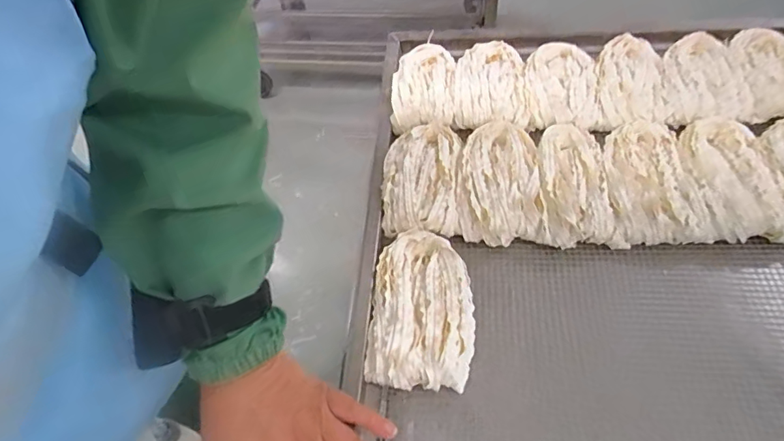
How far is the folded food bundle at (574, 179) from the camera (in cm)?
53.7
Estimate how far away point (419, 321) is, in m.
0.45
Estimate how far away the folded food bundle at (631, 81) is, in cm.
60.3
